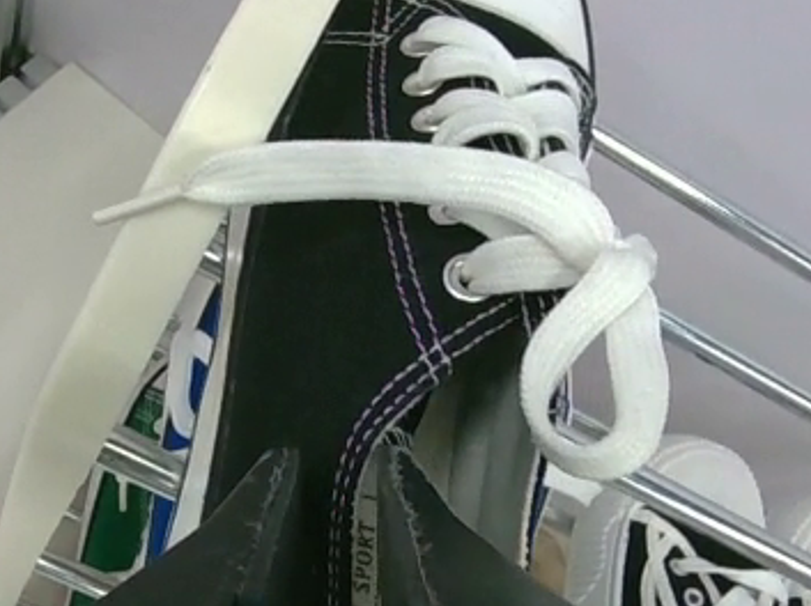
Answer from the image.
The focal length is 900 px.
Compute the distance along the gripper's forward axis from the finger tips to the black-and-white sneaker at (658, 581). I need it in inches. 3.5 in
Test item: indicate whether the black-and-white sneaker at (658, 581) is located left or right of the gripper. right
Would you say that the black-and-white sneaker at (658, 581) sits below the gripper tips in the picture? yes
